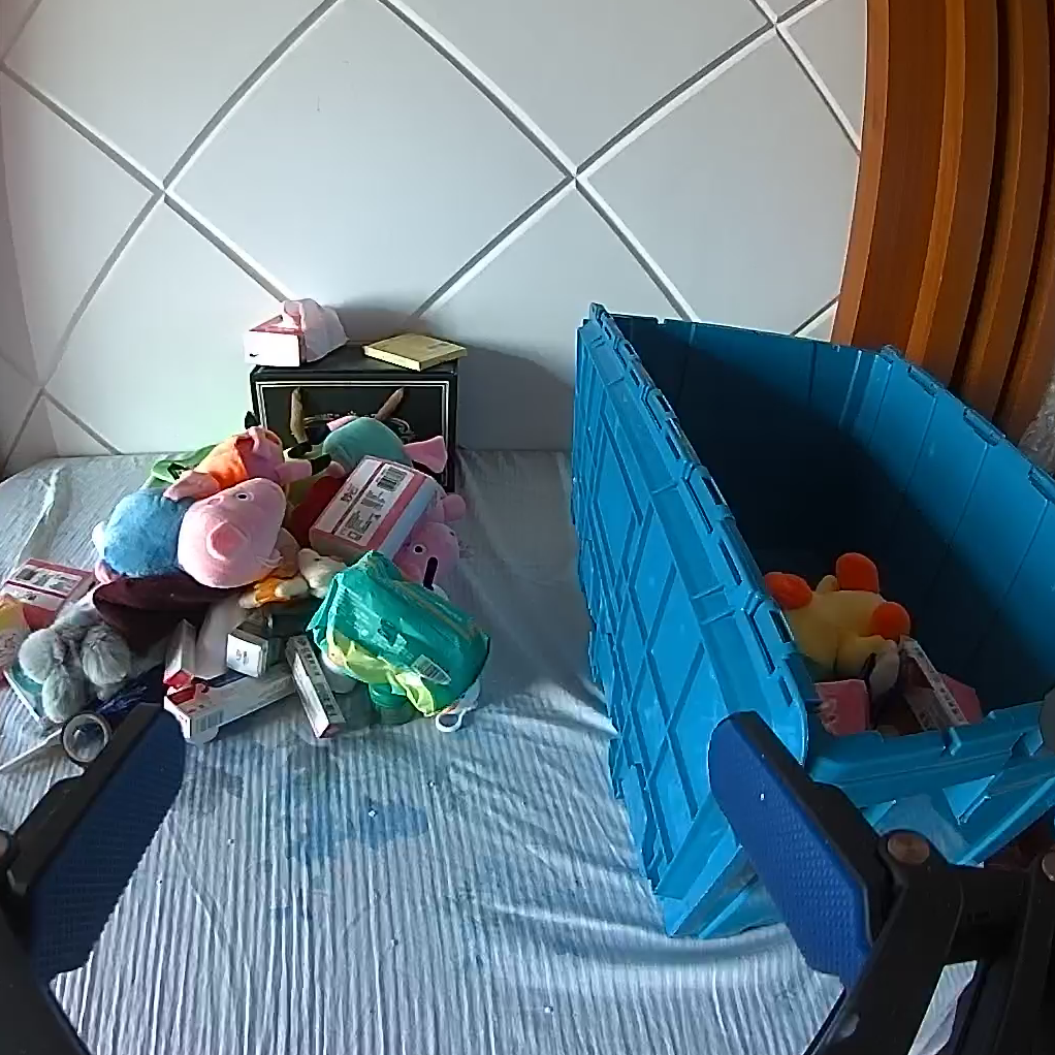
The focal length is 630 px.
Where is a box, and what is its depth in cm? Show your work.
Location: (342, 383)
Edge pixels: (251, 394), (455, 425)
Apparent size = sqrt((455 - 251)^2 + (425 - 394)^2) = 206 px
Actual size ≈ 28.5 cm
Depth = focal length * actual size / apparent size = 630 * 28.5 / 206 = 87.2 cm
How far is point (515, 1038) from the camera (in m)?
0.327
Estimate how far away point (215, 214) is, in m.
0.842
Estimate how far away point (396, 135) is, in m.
0.752
